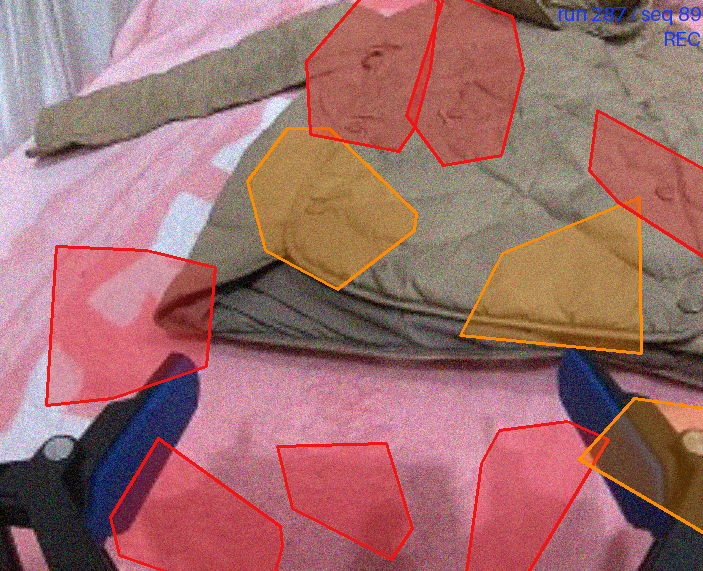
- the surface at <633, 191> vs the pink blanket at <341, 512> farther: The surface at <633, 191>
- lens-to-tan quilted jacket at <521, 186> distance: 232 mm
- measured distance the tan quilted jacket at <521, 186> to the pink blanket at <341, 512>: 190 mm
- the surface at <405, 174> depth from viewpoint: 256 mm
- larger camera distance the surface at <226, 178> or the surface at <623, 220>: The surface at <226, 178>
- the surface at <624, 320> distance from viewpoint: 163 mm
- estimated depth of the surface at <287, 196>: 271 mm
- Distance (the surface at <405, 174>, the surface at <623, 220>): 128 mm
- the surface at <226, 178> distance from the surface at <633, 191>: 281 mm
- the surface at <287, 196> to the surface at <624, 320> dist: 202 mm
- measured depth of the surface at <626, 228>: 194 mm
